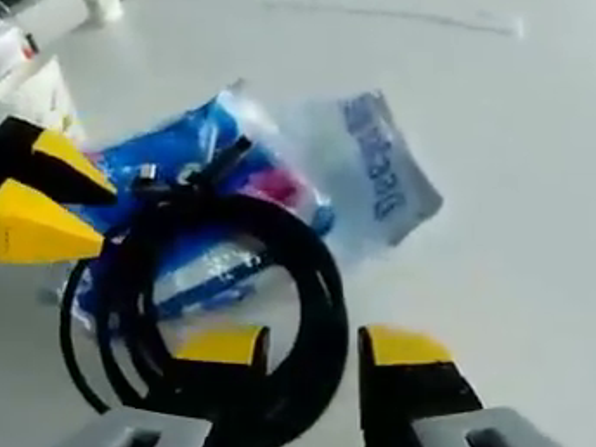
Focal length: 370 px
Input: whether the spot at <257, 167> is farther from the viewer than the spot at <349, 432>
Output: Yes.
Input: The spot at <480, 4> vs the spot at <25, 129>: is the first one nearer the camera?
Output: No.
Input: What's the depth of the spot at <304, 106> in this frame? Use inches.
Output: 9.4 inches.
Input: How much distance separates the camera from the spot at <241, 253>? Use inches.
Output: 6.2 inches.
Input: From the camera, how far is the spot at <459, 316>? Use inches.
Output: 5.4 inches.
